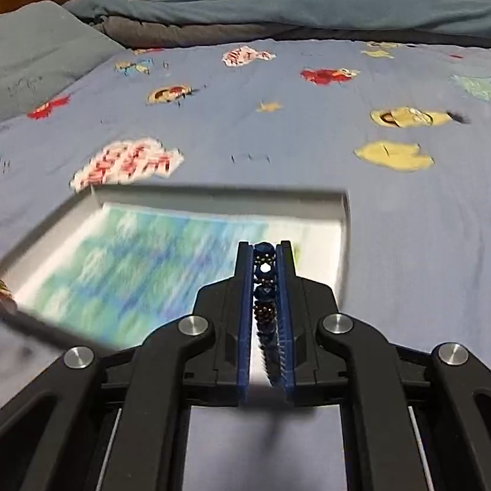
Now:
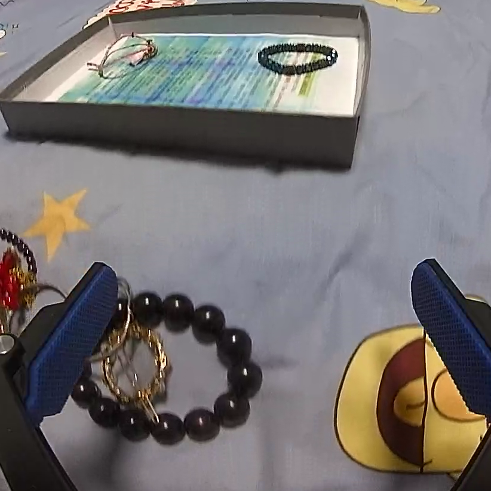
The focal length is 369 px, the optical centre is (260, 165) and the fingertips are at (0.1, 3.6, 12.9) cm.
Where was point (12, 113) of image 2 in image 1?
out of view
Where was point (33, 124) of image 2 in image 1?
[17, 318]
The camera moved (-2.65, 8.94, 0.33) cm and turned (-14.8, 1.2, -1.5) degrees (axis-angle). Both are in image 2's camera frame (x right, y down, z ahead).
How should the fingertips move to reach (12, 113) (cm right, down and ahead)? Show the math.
In image 1: out of view, so can't triangulate
Depth by eye ≈ 25.1 cm
Right of the camera ≈ -20.4 cm
Down from the camera ≈ -4.2 cm
From the fingertips = (right, down, depth) − fingertips = (-20.4, -4.2, 25.1) − (0.1, 3.6, 12.9) = (-20.5, -7.8, 12.2) cm
Would closing now pinch that exact spot? no
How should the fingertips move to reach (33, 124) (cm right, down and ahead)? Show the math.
In image 1: (17, 318)
Lens distortion: too large to triangulate
Depth by eye ≈ 25.1 cm
Right of the camera ≈ -18.0 cm
Down from the camera ≈ -3.2 cm
From the fingertips = (right, down, depth) − fingertips = (-18.0, -3.2, 25.1) − (0.1, 3.6, 12.9) = (-18.1, -6.8, 12.2) cm
Would closing now pinch that exact spot? no
